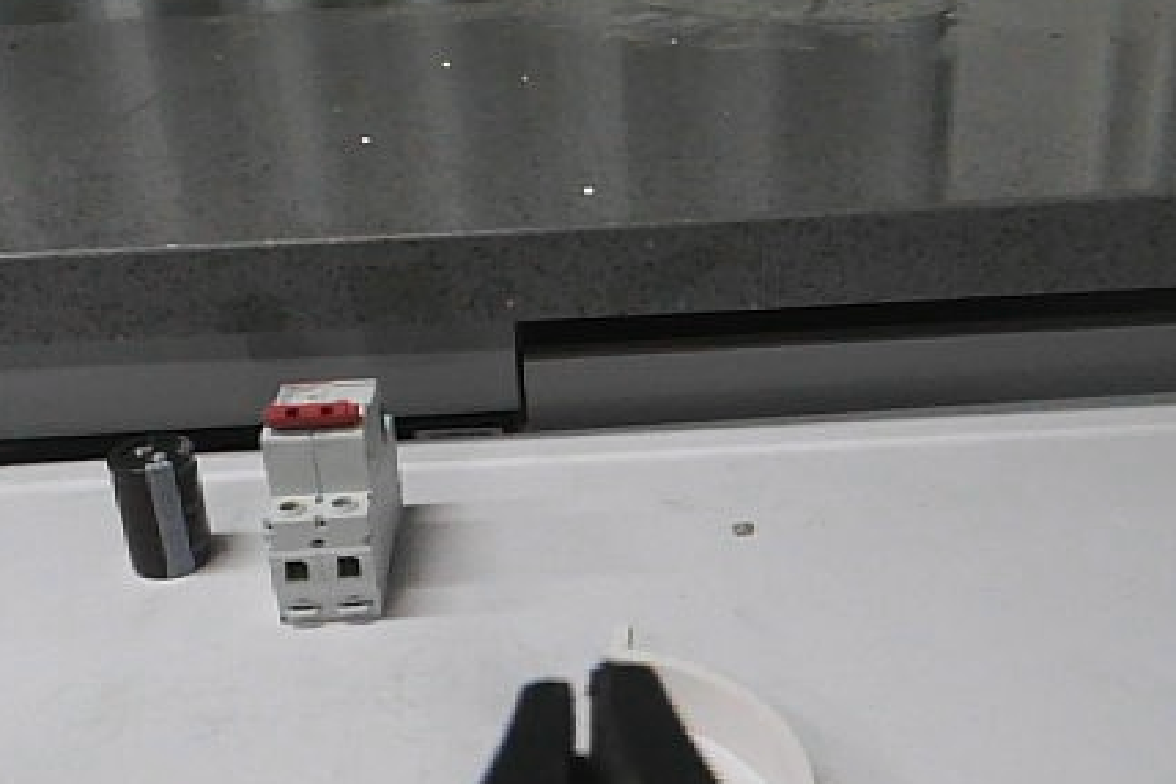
Query: Imagine wiping the image blank with a sideways stroke beginning at the right border. Does the breaker vanish ahead of the centre point?
Result: no
Query: Would a gripper entering from the right border of the photo reach the breaker sooner than one entering from the left border?
Result: no
Query: If only the right half of the picture were kept, would the dark cylinder at (160,508) be cropped out?
Result: yes
